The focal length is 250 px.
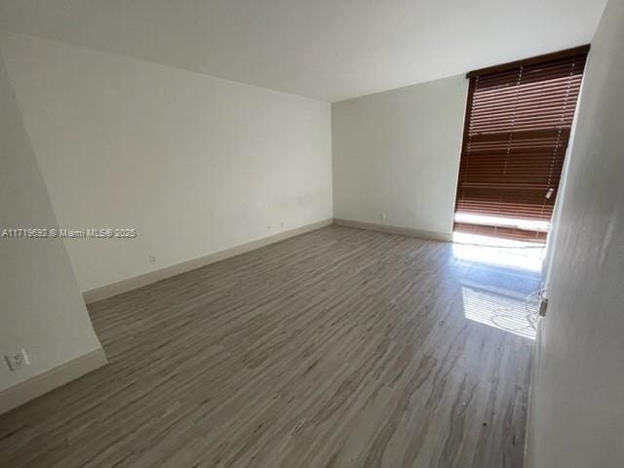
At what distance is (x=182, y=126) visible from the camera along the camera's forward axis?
339 centimetres

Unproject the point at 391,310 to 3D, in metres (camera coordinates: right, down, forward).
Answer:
(0.82, 0.79, 2.58)

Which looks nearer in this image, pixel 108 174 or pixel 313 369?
pixel 313 369

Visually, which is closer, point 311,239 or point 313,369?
point 313,369

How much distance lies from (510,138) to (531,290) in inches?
88.9

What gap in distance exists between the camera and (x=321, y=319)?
2.48 meters

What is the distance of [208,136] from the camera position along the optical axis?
12.0ft

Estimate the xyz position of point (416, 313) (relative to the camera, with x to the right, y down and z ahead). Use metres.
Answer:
(1.06, 0.81, 2.52)

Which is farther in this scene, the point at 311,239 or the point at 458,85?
the point at 311,239

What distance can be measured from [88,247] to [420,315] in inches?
148

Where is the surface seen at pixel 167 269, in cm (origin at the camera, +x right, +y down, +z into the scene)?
(-205, 50, 352)

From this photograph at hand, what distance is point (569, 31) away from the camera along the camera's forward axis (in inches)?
101

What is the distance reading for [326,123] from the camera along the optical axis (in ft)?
18.1

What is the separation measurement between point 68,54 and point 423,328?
4408 millimetres

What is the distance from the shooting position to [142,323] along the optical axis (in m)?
2.54

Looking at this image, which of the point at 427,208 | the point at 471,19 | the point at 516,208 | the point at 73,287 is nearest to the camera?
the point at 73,287

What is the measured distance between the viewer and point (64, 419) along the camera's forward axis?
1.59m

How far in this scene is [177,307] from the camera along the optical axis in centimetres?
279

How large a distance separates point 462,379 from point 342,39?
3.21 meters

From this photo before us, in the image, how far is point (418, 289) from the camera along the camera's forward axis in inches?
118

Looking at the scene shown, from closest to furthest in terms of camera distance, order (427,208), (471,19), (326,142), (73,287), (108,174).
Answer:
(73,287), (471,19), (108,174), (427,208), (326,142)

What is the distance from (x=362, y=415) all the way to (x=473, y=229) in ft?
12.7

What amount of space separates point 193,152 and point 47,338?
2.62 metres
